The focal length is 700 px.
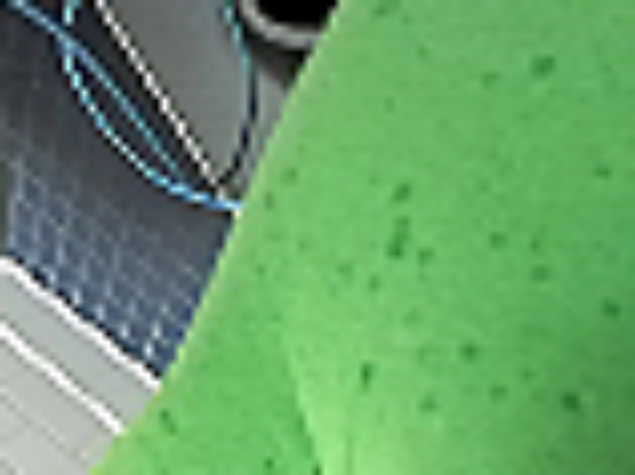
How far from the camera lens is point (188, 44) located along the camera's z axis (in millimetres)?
492

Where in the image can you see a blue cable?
(140, 76)

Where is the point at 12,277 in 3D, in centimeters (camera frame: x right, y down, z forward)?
(-51.8, 7.0, 119.5)

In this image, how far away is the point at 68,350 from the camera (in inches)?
44.59

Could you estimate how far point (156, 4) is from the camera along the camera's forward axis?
1.624 feet

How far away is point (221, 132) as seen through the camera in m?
0.500

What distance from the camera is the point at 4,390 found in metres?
1.087

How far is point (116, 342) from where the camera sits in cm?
118.7

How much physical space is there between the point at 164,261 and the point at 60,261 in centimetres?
25.6

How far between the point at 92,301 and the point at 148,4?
2.539 feet

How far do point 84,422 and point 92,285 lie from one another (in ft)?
0.747

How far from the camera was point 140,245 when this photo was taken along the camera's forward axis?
3.451 feet

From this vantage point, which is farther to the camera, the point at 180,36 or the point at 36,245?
the point at 36,245

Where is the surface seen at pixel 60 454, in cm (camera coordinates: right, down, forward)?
(-38.3, 32.4, 102.7)

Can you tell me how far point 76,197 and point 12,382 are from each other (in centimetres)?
31.1

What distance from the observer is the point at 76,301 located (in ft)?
3.953
